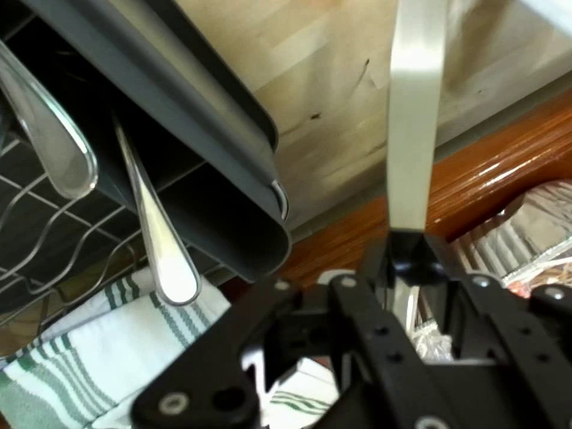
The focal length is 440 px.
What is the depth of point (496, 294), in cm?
11.9
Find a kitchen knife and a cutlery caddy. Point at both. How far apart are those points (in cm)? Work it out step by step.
Kitchen knife: at (414, 119), depth ≈ 13.9 cm
Cutlery caddy: at (179, 124), depth ≈ 21.3 cm
Difference across the image ≈ 10.0 cm
Depth difference = 21.3 − 13.9 = 7.4 cm
Straight-line distance = √(difference across the image² + depth difference²) = √(10.0² + 7.4²) = 12.4 cm
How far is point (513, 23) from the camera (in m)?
0.40
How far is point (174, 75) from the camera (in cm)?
22.4
